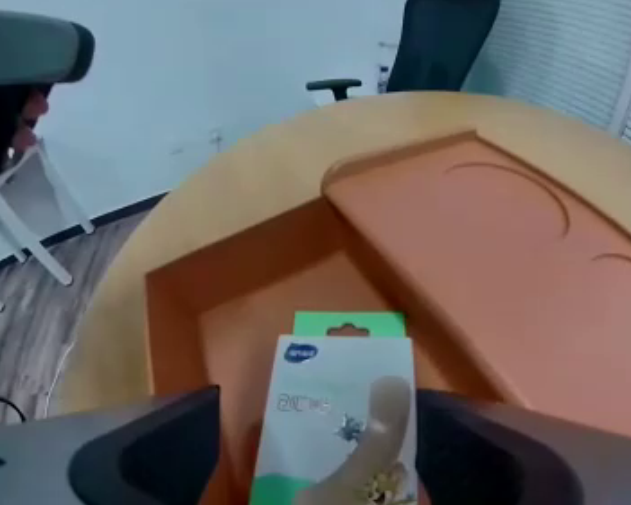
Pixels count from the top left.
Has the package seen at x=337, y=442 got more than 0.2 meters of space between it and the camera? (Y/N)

N.

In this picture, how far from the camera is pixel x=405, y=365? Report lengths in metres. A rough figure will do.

Its depth is about 0.12 meters.

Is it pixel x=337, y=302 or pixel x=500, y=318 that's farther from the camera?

That's pixel x=337, y=302.

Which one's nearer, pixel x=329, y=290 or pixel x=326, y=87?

Pixel x=329, y=290, it seems.

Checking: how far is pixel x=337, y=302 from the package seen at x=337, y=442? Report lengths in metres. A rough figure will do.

About 0.09 meters.

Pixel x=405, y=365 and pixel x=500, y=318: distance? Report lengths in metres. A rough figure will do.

Estimated: 0.05 meters.

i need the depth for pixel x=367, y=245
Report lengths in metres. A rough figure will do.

Estimated at 0.14 meters.

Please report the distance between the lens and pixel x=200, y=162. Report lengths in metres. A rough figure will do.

I'd estimate 1.73 meters.

